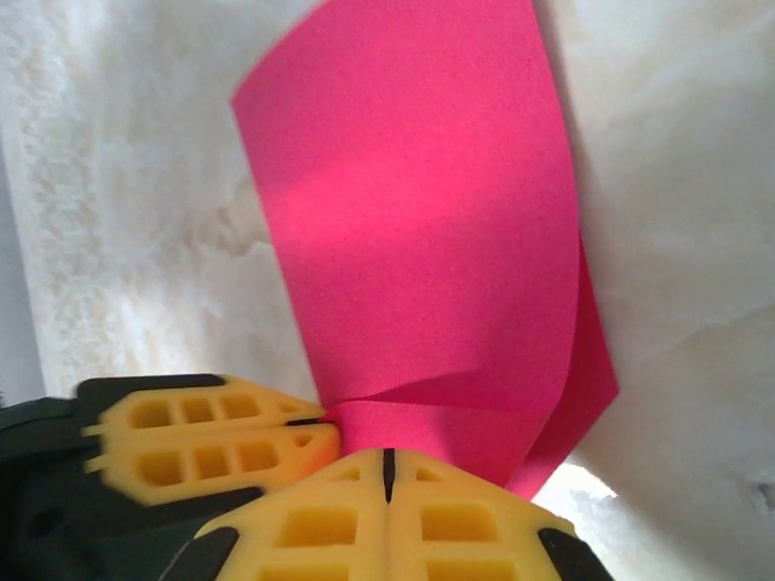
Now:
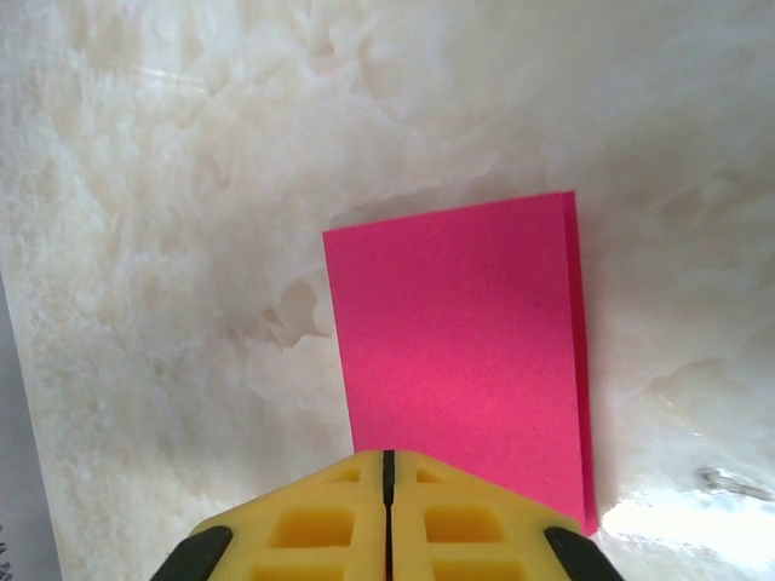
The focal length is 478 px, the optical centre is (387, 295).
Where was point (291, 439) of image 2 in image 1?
[241, 366]
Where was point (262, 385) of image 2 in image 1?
[215, 300]
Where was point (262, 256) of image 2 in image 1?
[216, 141]
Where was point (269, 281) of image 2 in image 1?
[223, 173]
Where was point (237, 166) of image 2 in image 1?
[194, 25]
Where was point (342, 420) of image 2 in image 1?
[290, 349]
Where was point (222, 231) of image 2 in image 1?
[179, 113]
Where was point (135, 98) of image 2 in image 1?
out of view
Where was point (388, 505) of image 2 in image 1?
on the gripper
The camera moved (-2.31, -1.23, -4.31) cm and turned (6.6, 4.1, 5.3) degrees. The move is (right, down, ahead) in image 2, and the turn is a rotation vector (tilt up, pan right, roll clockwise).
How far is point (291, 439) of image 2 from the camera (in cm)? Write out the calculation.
In image 1: (241, 366)
Lens distortion: small
With the camera's turn undone = (241, 366) rotated by (-6.6, -4.1, -5.3) degrees = (209, 442)
Parallax in x = 209 - 291 = -82 px
Pixels from centre = 209 - 387 = -178 px
Depth = (focal length * move right - pixels from centre * move ahead) / parallax = (478 * (-2.31) - (-178) * (-4.31)) / (-82) = (-1104.18 - 767.18) / (-82) = -1871.36 / (-82) = 22.8 cm
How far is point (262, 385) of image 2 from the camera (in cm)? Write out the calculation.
In image 1: (215, 300)
Lens distortion: small
With the camera's turn undone = (215, 300) rotated by (-6.6, -4.1, -5.3) degrees = (177, 374)
Parallax in x = 177 - 262 = -85 px
Pixels from centre = 177 - 387 = -210 px
Depth = (focal length * move right - pixels from centre * move ahead) / parallax = (478 * (-2.31) - (-210) * (-4.31)) / (-85) = (-1104.18 - 905.1) / (-85) = -2009.28 / (-85) = 23.6 cm
